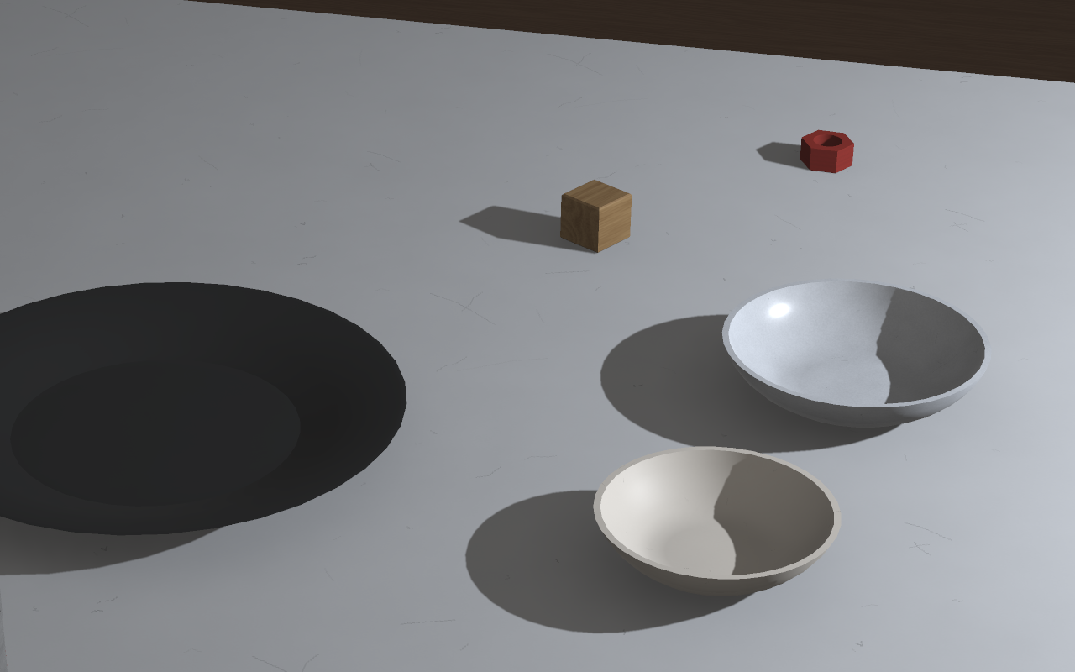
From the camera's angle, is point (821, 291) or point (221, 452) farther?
point (821, 291)

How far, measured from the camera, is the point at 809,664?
108.6 cm

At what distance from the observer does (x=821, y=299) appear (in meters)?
1.32

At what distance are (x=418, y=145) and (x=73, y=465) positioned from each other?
1.260ft

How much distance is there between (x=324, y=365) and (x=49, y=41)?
46.2 cm

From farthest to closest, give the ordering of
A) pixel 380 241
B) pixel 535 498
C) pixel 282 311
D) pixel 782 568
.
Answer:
1. pixel 380 241
2. pixel 282 311
3. pixel 535 498
4. pixel 782 568

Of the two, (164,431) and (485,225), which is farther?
(485,225)

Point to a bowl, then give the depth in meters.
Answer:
[716, 519], 1.172 meters

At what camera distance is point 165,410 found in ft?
4.08

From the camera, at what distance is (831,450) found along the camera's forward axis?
123.4 centimetres

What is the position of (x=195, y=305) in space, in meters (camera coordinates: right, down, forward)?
(-0.166, -0.015, 1.310)

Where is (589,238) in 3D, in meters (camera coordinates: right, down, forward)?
(0.027, -0.051, 1.404)

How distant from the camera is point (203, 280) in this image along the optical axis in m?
1.37

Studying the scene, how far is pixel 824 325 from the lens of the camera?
131.6cm

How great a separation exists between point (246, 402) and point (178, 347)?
0.197 feet

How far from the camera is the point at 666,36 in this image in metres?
4.02

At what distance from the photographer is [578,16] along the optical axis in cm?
408.5

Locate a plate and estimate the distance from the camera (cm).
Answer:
(184, 406), 124.8 cm

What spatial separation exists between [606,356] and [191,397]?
0.664 ft
